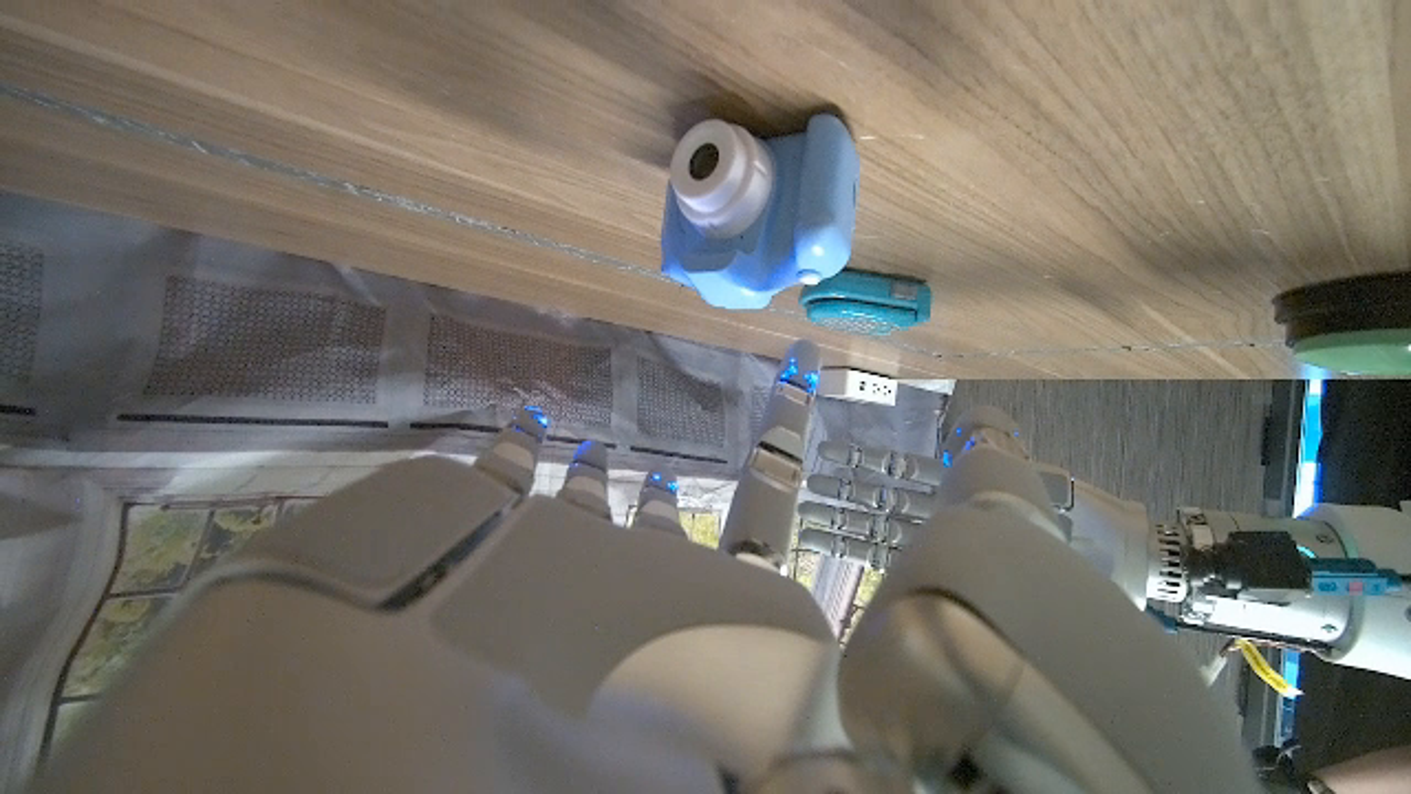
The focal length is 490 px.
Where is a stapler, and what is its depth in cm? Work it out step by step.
Pixel: (865, 303)
Edges: (804, 294), (928, 311)
Apparent size = √((928 - 804)² + (311 - 294)²) = 125 px
Real size ≈ 8.7 cm
Depth = focal length · real size / apparent size = 490 · 8.7 / 125 = 34.1 cm
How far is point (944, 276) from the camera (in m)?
0.333
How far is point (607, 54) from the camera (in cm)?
15.9
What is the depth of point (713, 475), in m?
0.732
